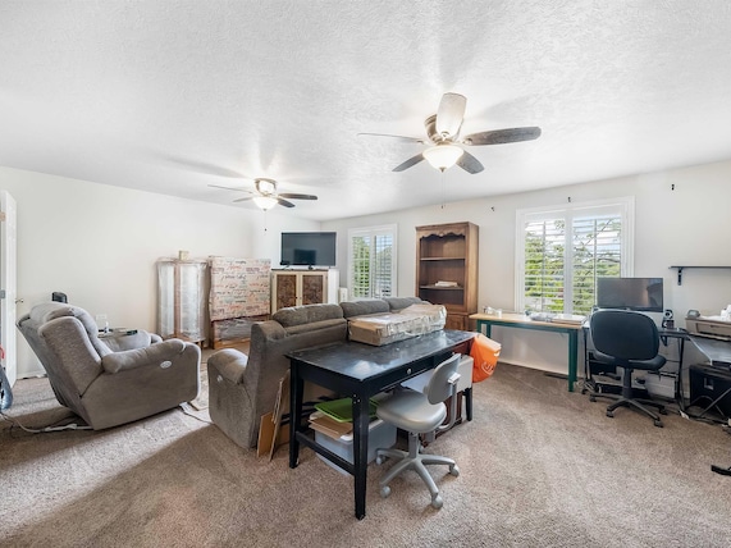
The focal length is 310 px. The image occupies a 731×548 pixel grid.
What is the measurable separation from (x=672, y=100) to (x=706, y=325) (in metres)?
2.02

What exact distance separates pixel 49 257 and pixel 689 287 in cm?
739

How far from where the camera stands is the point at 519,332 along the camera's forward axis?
417cm

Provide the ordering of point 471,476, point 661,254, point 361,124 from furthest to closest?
point 661,254, point 361,124, point 471,476

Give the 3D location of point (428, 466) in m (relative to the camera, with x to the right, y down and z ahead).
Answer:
(0.43, 1.31, 2.08)

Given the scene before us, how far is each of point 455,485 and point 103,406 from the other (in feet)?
8.73

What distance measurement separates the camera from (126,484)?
1.95 m

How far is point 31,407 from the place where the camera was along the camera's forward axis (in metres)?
3.00

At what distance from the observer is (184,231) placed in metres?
5.11

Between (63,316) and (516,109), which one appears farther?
(63,316)

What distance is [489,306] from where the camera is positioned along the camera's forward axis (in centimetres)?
449

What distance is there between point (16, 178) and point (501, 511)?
18.9 feet

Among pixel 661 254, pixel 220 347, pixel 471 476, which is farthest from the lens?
pixel 220 347

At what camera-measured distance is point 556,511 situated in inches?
64.8

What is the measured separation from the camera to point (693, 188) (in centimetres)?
309

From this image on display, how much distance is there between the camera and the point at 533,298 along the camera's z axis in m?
4.09

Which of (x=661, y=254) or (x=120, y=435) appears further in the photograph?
(x=661, y=254)

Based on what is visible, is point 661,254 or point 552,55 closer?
point 552,55

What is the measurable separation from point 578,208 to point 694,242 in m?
1.16

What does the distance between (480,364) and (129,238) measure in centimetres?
494

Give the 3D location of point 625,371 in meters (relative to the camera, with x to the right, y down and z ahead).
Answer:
(2.50, 0.94, 2.84)

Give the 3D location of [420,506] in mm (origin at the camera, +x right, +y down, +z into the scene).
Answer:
(314, 1295, 1710)

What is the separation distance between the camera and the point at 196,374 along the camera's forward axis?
118 inches
